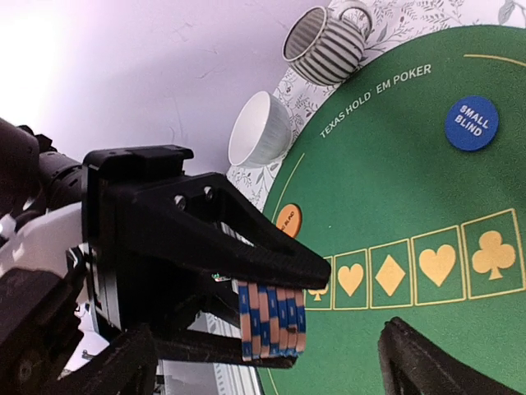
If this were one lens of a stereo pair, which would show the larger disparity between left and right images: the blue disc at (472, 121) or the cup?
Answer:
the blue disc
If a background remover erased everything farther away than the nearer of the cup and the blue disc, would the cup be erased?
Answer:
yes
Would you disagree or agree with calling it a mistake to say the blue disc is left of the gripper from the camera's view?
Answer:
agree
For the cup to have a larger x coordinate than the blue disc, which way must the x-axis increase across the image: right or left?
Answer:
left
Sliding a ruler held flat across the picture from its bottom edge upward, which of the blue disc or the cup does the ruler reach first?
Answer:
the blue disc
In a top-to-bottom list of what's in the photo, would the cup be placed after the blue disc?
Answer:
no
